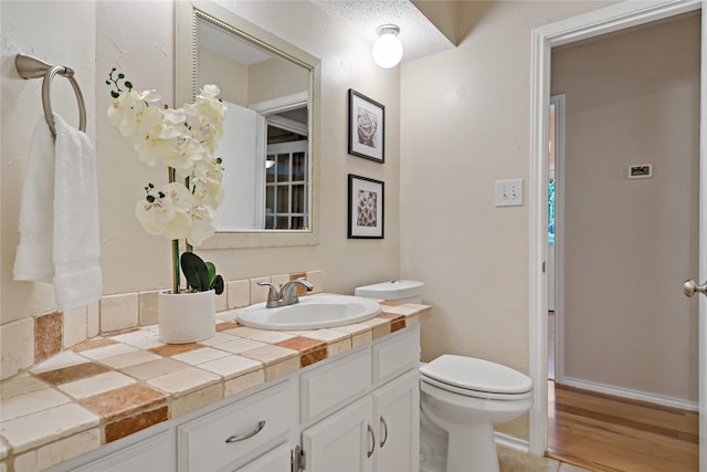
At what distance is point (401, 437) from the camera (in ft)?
4.61

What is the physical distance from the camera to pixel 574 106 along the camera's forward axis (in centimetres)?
285

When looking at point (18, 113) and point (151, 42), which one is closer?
point (18, 113)

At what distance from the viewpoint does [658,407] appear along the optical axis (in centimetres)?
252

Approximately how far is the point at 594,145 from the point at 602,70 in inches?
20.1

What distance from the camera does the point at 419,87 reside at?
235 cm

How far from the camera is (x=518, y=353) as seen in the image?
2010 mm

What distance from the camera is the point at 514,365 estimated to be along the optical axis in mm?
2018

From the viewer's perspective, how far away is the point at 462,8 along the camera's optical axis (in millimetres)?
2205

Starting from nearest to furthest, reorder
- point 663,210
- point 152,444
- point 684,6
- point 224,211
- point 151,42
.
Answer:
point 152,444 < point 151,42 < point 224,211 < point 684,6 < point 663,210

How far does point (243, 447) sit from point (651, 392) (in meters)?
2.83

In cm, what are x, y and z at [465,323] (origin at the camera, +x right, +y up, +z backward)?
(61, -48, -219)

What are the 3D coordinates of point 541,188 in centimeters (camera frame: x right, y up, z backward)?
(91, 23, -194)

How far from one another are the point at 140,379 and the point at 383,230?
168cm

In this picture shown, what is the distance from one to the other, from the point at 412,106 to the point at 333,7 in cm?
77

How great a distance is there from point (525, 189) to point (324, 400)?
1.48 m

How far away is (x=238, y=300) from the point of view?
4.69 feet

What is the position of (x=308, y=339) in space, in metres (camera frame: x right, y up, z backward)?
(-0.11, -0.26, -1.02)

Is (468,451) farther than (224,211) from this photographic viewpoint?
Yes

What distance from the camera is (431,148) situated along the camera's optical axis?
2.31 m

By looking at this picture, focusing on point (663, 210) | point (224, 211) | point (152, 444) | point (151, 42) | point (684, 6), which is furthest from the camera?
point (663, 210)

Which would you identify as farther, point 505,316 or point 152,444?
point 505,316

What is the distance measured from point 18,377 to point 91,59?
774mm
